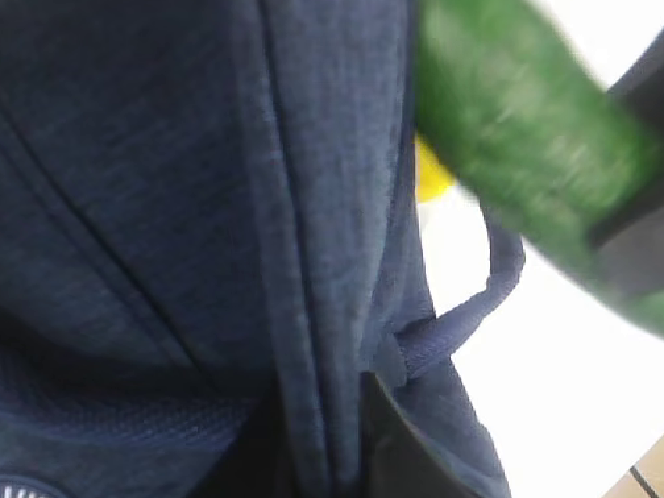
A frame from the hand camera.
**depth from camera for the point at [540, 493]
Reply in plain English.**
Depth: 0.353 meters.

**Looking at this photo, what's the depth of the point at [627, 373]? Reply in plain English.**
Looks like 0.382 meters.

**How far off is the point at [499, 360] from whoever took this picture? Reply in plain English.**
About 0.349 meters.

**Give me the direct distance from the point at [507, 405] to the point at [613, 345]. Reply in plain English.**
Looks like 0.080 meters.

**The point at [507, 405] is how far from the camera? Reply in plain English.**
Its depth is about 0.349 meters.

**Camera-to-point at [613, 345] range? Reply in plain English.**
Close to 0.380 meters.

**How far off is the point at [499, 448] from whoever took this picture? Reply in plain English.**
The point at [499, 448] sits about 0.346 meters away.

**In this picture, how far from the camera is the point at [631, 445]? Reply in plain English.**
Roughly 0.380 meters from the viewpoint.

